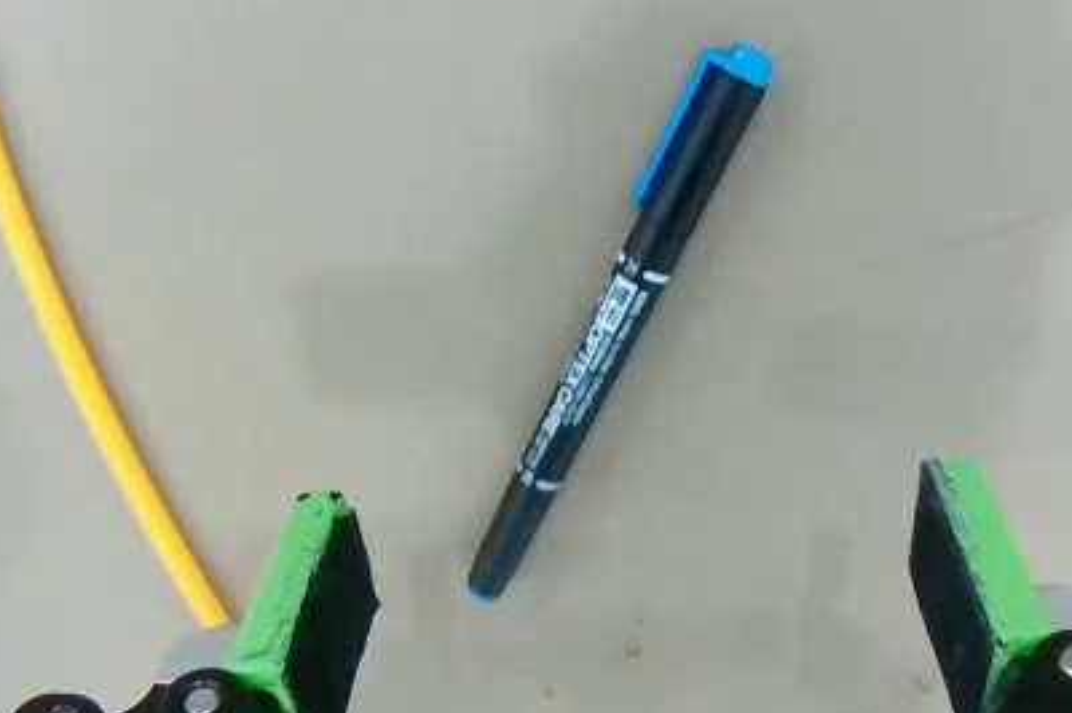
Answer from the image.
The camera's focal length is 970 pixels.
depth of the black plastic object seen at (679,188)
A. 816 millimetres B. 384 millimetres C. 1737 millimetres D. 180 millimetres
D
